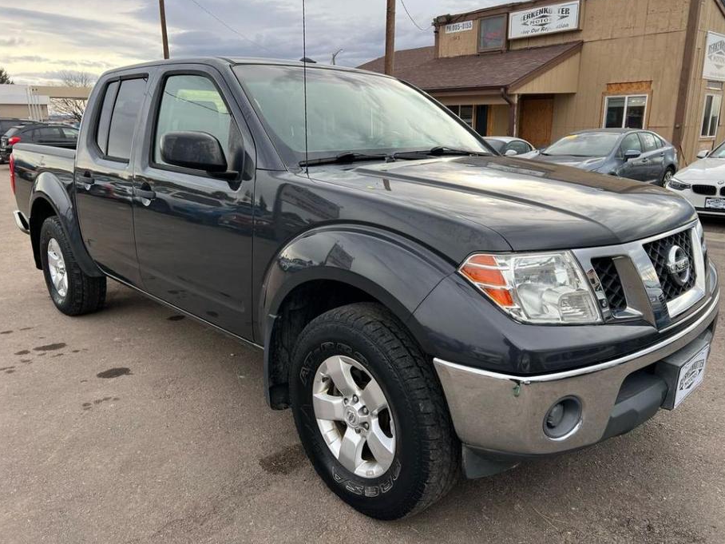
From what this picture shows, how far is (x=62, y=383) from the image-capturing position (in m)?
3.67

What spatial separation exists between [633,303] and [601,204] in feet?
1.44

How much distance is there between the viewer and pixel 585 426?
1947 mm

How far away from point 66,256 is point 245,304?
240 centimetres

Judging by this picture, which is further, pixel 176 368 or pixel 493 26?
pixel 493 26

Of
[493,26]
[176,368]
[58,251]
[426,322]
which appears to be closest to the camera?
[426,322]

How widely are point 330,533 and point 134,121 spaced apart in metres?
2.72

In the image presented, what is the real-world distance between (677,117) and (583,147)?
8182mm

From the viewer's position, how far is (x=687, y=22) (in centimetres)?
1611

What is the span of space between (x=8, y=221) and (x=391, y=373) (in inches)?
403

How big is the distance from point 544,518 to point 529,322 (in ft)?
3.36

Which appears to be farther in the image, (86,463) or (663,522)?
(86,463)

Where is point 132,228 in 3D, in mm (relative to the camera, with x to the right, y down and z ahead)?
(-1406, -263, 3585)

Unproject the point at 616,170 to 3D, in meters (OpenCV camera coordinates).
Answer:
(4.35, -1.73, 10.02)

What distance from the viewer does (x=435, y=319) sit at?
193 centimetres

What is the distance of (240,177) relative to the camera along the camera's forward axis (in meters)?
2.76

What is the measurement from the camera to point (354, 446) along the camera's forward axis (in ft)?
7.71

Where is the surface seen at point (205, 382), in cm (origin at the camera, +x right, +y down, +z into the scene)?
(-98, 69, 368)

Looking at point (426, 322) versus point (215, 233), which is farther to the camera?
point (215, 233)

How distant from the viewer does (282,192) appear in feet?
8.44

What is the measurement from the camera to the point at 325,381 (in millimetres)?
2429

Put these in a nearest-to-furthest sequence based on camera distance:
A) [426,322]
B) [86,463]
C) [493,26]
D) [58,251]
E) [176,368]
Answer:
1. [426,322]
2. [86,463]
3. [176,368]
4. [58,251]
5. [493,26]

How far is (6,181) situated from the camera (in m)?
16.9
